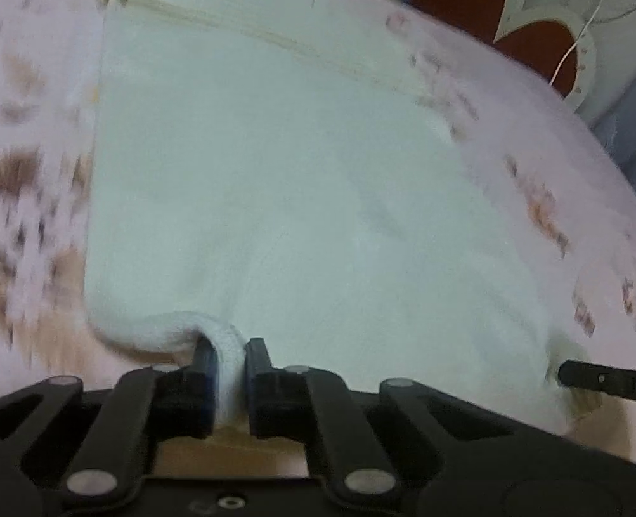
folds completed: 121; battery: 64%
Input: Calculate the distance from pixel (96, 144) to the point at (295, 185).
Output: About 0.122 m.
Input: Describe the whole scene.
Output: A pale greenish-white cloth lies spread out on a pinkish fabric with brownish patterned patches. Black gripper jaws in the foreground hold one corner of the cloth, and another dark tip touches near its right side. A brown and white object and a thin pale cord are visible at the top right.
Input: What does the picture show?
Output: A black gripper pinches the edge of a pale cloth spread on a pinkish patterned fabric surface.
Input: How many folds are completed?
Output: 121 folds
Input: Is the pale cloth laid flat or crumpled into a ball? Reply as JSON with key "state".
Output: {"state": "laid flat"}
